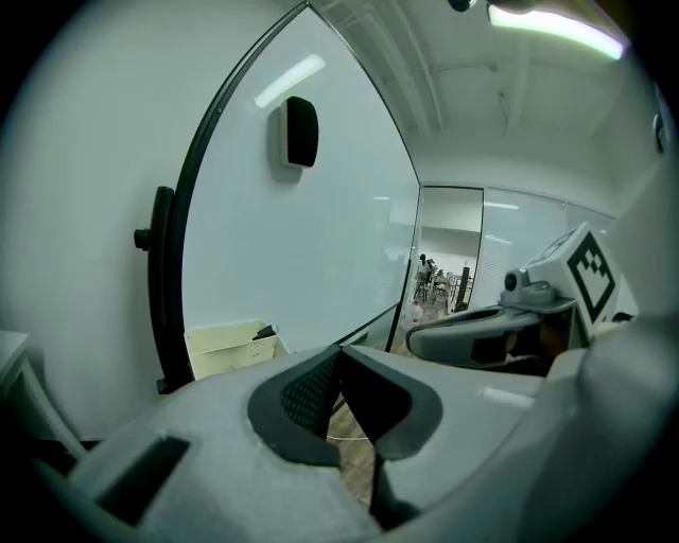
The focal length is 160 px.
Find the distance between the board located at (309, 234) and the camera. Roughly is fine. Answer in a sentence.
The range from the camera to the board located at (309, 234) is 12 in.
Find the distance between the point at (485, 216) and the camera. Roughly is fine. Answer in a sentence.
The range from the camera to the point at (485, 216) is 66 in.
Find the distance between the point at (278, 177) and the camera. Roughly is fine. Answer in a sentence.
The range from the camera to the point at (278, 177) is 9 in.
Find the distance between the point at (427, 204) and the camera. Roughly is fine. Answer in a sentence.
The range from the camera to the point at (427, 204) is 93 in.
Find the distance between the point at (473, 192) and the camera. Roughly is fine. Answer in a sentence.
The range from the camera to the point at (473, 192) is 73 in.
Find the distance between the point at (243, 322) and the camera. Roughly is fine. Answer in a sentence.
The range from the camera to the point at (243, 322) is 9 in.
